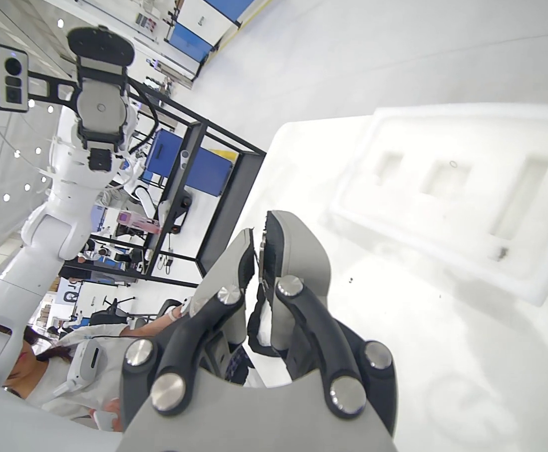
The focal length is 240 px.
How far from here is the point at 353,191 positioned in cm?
41.7

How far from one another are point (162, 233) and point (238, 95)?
8.231ft

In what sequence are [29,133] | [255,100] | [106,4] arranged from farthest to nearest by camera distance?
[29,133]
[106,4]
[255,100]

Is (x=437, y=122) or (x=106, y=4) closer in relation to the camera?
(x=437, y=122)

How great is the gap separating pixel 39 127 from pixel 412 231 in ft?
19.906

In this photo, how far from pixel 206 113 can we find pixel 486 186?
13.992 ft

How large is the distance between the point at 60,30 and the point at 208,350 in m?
6.491

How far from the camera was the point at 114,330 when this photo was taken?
873 millimetres

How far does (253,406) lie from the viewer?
5.4 centimetres

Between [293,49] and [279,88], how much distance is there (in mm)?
390

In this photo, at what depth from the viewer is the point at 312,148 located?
589mm

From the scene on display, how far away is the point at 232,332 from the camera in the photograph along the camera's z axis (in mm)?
83

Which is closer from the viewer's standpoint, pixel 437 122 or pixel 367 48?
pixel 437 122

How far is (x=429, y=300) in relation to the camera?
1.023 feet

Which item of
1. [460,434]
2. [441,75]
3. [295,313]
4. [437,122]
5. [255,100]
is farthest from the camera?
[255,100]

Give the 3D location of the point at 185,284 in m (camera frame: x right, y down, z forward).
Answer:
(-0.441, 0.286, 1.144)

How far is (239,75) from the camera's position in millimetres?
3175

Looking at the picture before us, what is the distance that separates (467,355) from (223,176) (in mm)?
2300

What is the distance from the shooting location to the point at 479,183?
279mm

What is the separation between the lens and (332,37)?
1652 mm

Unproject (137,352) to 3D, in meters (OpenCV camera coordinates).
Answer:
(-0.041, 0.037, 0.067)

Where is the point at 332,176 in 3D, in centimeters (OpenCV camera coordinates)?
(12.2, -10.6, 51.0)

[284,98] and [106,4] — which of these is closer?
[284,98]
